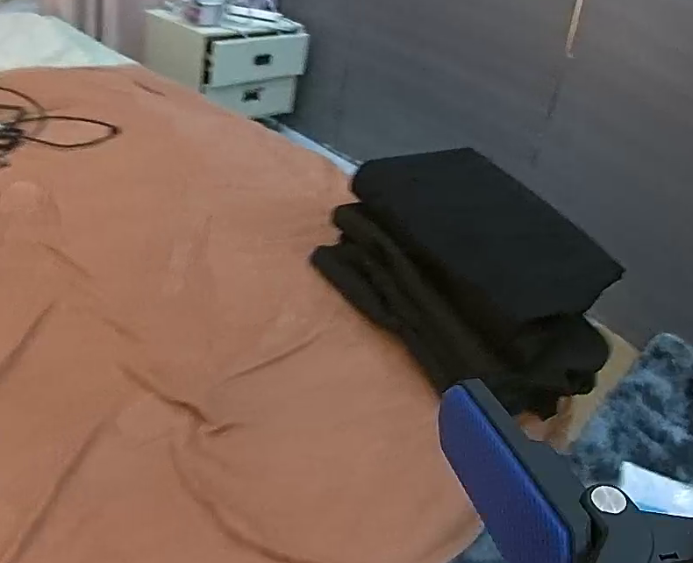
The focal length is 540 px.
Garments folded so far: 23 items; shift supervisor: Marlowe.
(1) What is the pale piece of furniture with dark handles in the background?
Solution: It is a small cabinet with drawers, resembling a nightstand.
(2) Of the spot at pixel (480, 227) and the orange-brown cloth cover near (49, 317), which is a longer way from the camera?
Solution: I think the spot at pixel (480, 227).
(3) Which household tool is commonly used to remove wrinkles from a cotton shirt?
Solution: A clothes iron
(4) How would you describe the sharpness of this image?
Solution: The image is somewhat soft, with fine details slightly blurred.
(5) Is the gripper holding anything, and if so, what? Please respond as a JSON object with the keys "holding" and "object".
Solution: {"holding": false, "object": null}
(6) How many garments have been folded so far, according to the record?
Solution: 23 items
